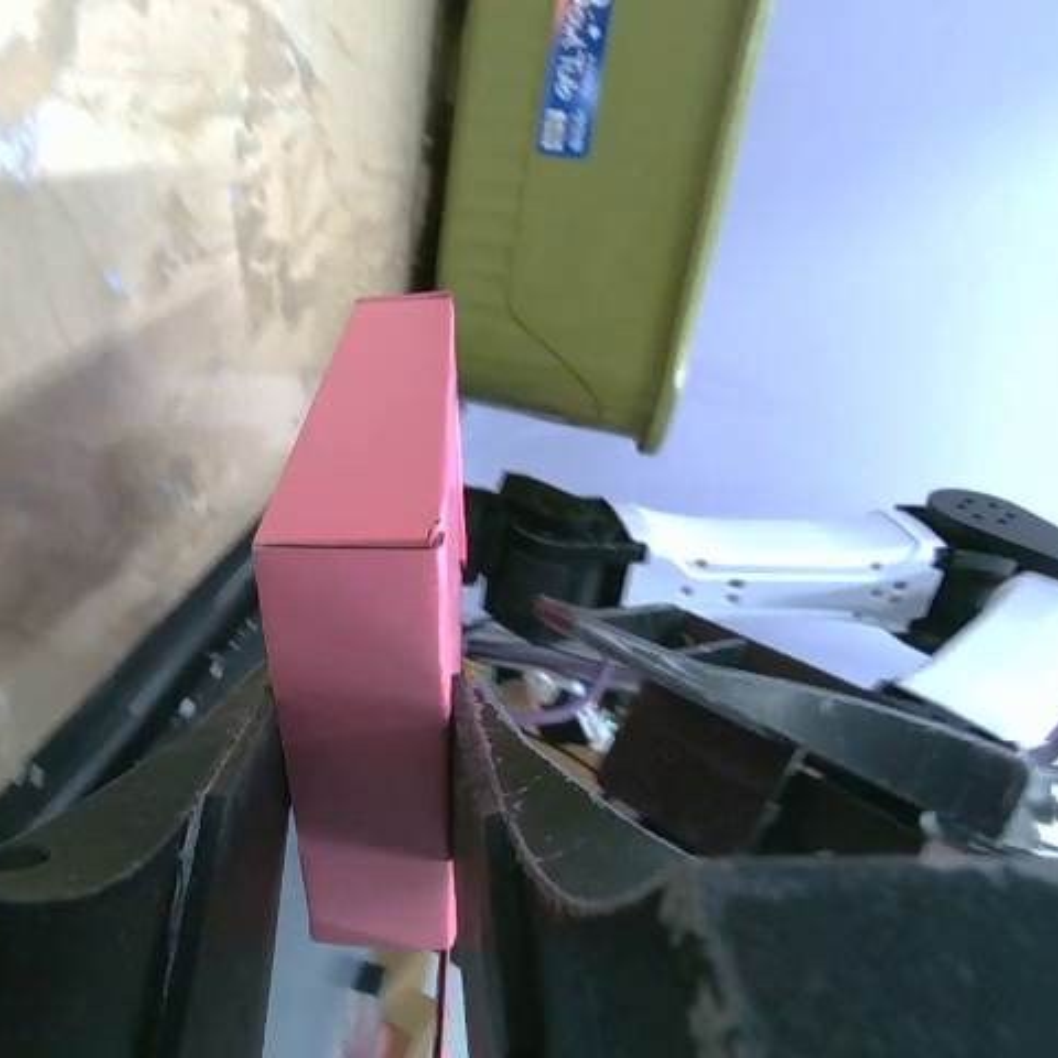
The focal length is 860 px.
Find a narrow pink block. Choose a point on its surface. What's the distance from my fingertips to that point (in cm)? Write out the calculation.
Where the fingertips would meet: at (369, 678), depth: about 14.8 cm
Narrow pink block: at (371, 552), depth: about 10.9 cm
Forward = object depth - fingertip depth = 10.9 - 14.8 = -3.9 cm
Right of the fingertips: about 0.2 cm
Down from the fingertips: about -2.2 cm
Distance = sqrt(forward^2 + right^2 + down^2) = sqrt((-3.9)^2 + 0.2^2 + (-2.2)^2) = 4.5 cm
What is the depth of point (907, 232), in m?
0.667
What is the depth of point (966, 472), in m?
0.735
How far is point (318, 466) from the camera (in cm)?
12.8
